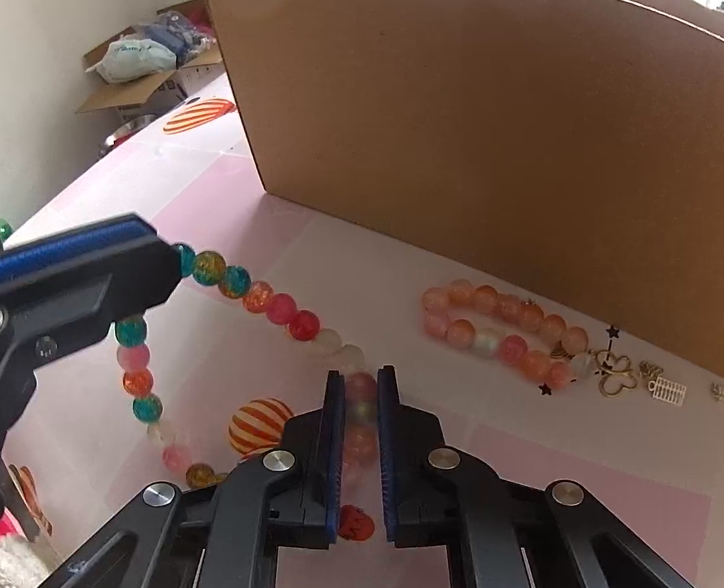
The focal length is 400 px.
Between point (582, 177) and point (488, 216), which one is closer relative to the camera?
point (582, 177)

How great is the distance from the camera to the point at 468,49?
9.6 centimetres

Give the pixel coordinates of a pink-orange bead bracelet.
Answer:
[498,325]

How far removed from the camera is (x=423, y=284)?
0.541ft

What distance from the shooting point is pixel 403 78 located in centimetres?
11.6

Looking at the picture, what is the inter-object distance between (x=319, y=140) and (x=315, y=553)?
0.522 feet

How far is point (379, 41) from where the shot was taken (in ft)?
0.356

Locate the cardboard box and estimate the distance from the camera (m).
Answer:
(517, 155), 0.116 m

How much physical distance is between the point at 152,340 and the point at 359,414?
0.102 m

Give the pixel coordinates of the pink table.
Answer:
(582,477)

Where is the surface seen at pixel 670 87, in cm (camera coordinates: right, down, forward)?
(7.8, -5.2, 6.7)

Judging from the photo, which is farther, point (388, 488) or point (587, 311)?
point (587, 311)

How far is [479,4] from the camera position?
0.082m

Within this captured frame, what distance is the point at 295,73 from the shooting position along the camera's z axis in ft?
0.452

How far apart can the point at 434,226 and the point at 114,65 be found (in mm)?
1173

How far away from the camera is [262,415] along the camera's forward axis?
0.442 ft

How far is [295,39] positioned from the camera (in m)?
0.123

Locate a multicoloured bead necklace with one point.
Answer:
[286,309]

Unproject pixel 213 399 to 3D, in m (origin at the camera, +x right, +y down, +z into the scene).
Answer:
(-0.058, 0.041, 0.143)

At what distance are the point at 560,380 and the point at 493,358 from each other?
0.089 feet

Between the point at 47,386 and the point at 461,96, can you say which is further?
the point at 47,386
